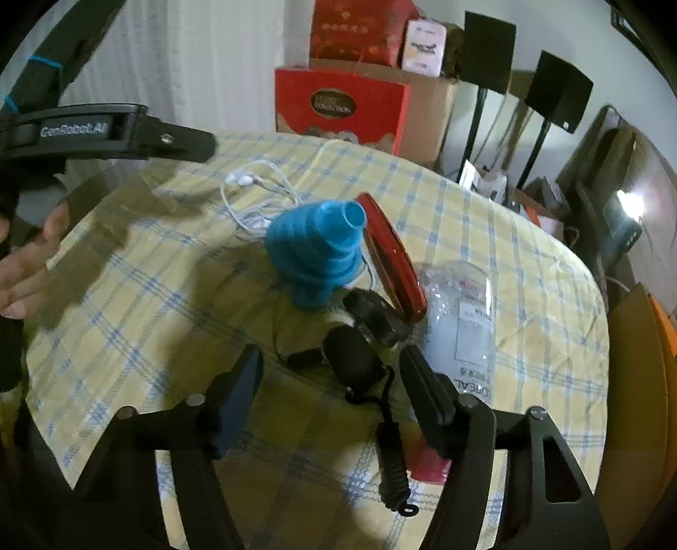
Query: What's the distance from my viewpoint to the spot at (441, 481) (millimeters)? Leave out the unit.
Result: 80
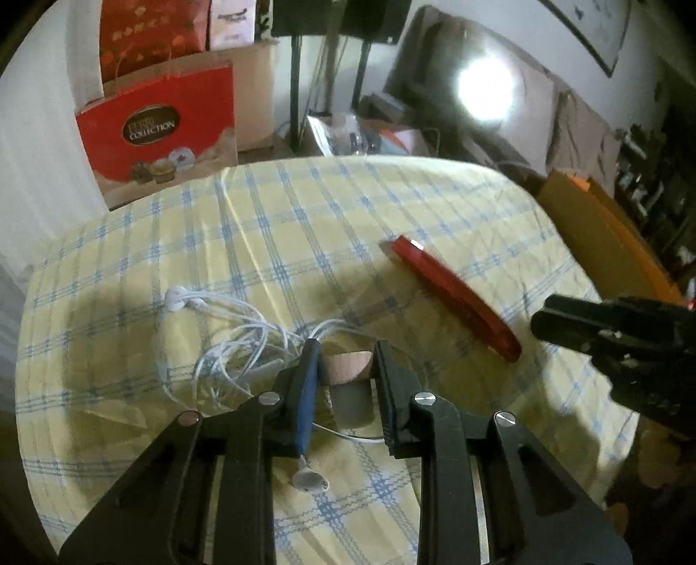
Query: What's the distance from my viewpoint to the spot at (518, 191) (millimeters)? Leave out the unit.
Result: 298
